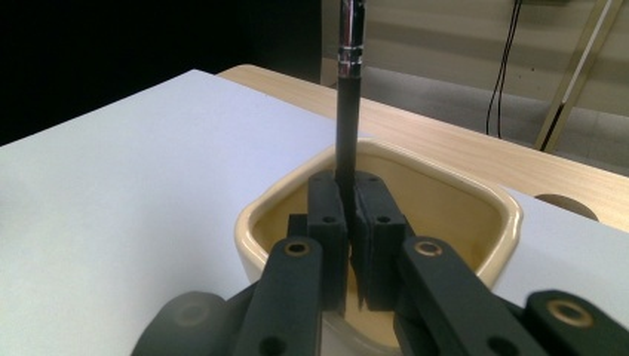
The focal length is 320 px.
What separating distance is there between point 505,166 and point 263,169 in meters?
0.240

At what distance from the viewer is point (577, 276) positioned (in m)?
0.203

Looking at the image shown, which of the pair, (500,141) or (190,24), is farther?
(190,24)

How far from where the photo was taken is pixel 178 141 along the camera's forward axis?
37.2 centimetres

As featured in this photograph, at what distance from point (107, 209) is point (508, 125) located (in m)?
1.433

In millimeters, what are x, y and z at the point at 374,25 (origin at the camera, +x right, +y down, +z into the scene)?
(264, -660, 1403)

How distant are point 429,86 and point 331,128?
4.010 feet

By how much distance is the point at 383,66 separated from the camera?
1491 mm

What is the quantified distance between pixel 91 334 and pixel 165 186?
0.141 metres

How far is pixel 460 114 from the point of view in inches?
55.49

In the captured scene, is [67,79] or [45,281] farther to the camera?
[67,79]

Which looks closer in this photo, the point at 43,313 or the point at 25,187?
the point at 43,313

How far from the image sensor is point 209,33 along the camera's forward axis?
0.919 meters

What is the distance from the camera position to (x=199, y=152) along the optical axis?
13.84 inches

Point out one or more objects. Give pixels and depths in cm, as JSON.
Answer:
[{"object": "slim brush", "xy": [347, 111], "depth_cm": 8.8}]

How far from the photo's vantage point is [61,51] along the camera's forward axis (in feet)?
2.234

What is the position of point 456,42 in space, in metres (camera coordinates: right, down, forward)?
(0.545, -0.517, 1.229)

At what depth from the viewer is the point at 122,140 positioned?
386mm
